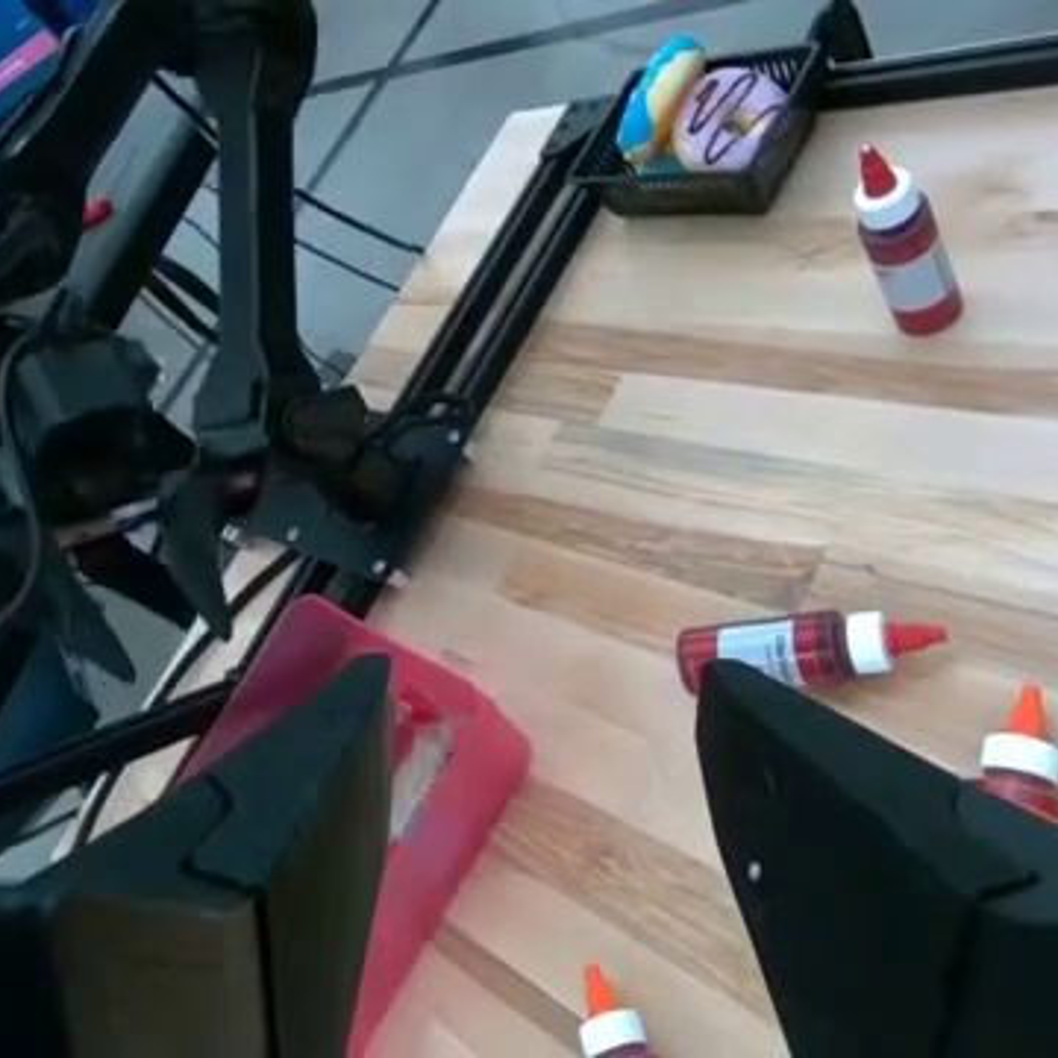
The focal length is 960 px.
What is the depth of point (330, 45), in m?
3.879
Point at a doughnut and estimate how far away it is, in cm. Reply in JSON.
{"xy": [724, 121], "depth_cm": 63.0}
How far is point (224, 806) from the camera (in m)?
0.070
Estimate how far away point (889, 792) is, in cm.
7.1
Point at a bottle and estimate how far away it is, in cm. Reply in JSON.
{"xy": [900, 233], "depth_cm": 47.0}
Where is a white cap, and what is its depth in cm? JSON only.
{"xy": [1024, 753], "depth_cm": 36.8}
